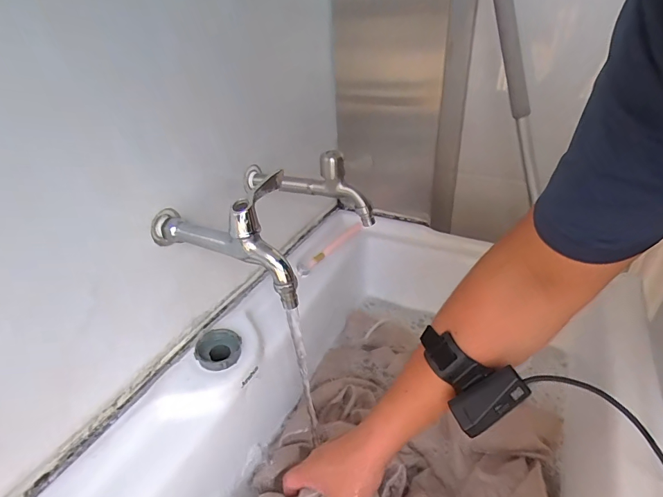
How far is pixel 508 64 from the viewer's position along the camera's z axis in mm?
663

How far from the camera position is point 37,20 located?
24.8 centimetres

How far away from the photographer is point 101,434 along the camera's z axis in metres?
0.399

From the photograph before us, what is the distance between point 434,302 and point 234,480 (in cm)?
49.5

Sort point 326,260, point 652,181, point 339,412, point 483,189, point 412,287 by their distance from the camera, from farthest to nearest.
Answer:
point 483,189
point 412,287
point 326,260
point 339,412
point 652,181

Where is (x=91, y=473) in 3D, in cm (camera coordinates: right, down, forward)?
(-22.4, 21.1, 37.3)

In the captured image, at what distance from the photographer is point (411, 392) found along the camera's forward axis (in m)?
0.402

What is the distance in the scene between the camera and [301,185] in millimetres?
499

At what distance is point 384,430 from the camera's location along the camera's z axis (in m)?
0.403

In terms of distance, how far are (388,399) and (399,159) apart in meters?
0.810

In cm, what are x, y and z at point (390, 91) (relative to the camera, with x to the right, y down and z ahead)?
(15.4, -41.0, 104.2)

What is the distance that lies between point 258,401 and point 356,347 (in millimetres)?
235

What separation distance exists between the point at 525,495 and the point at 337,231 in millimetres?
487

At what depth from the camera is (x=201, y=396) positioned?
1.426 ft

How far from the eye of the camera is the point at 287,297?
0.372 meters

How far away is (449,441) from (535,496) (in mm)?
109

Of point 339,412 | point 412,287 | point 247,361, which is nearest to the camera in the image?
point 247,361

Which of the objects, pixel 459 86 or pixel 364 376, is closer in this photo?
pixel 364 376

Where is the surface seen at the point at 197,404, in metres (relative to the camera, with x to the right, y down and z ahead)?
(-0.146, 0.170, 0.432)

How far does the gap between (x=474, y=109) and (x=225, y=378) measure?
723 millimetres

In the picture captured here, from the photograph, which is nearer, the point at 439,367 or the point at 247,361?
the point at 439,367

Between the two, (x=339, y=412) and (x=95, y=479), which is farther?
(x=339, y=412)

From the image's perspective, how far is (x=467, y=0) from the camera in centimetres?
71.1
